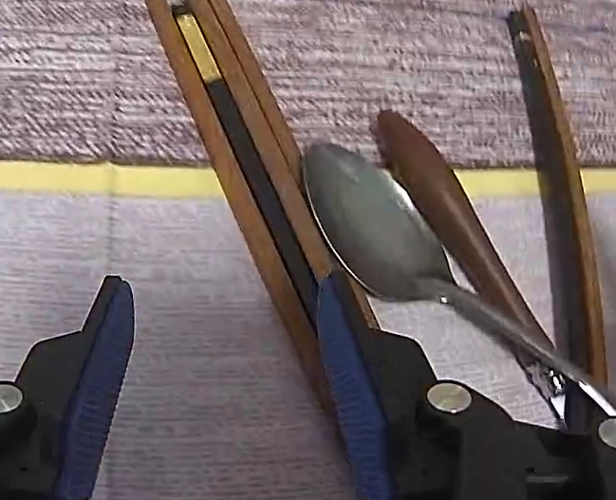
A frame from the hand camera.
The surface at (393, 5) appears at a camera distance of 22.8 cm.
The estimated depth of the surface at (123, 312) from the camera is 11.3 cm.
Ranking the surface at (497, 233) and the surface at (156, 462) by depth, the farther comes out as the surface at (497, 233).
From the lens, the surface at (514, 80) is about 22.2 cm away.
